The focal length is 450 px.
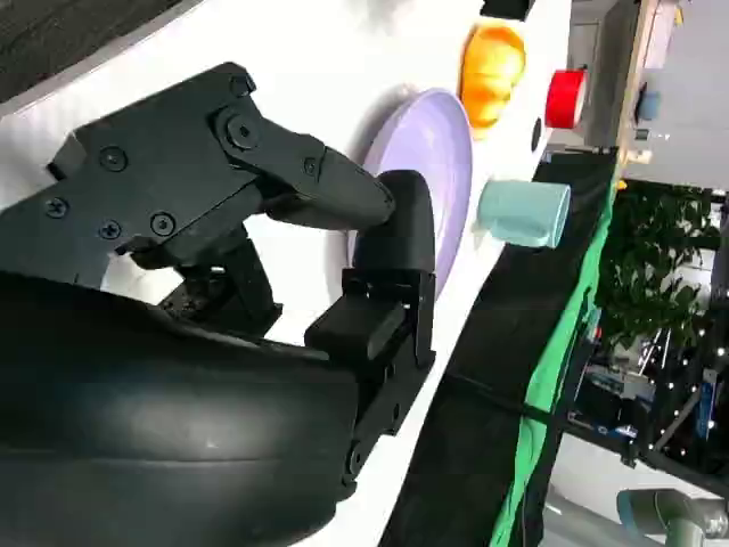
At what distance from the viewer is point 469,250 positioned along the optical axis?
22.61 inches

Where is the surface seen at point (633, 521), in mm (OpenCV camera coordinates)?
(809, 734, 1328)

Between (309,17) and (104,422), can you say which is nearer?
(104,422)

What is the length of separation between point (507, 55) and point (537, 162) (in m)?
0.43

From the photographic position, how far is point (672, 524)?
3.946 feet

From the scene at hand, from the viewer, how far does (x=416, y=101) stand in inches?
11.74

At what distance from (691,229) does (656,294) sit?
0.56 metres

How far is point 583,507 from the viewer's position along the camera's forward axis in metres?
1.62

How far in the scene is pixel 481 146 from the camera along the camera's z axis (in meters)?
0.51

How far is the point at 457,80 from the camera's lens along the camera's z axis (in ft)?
1.34

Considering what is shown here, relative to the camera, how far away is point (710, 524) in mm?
1241

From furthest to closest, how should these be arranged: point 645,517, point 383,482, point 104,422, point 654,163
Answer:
point 654,163
point 645,517
point 383,482
point 104,422

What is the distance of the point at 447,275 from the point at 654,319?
3914 millimetres

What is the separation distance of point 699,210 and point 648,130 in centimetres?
174.9

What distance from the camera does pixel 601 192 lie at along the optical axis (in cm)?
104.8

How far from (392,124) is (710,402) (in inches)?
253.97

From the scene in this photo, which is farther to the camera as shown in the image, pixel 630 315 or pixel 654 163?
pixel 630 315

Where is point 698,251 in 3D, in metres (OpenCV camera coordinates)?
(2.757, -0.220, 3.648)

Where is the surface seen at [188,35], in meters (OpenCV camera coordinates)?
(-0.069, -0.095, 0.173)

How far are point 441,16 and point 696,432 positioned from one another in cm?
638.5

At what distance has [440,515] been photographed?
840 mm

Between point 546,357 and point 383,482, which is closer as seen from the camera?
point 383,482

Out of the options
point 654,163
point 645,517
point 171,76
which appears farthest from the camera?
point 654,163
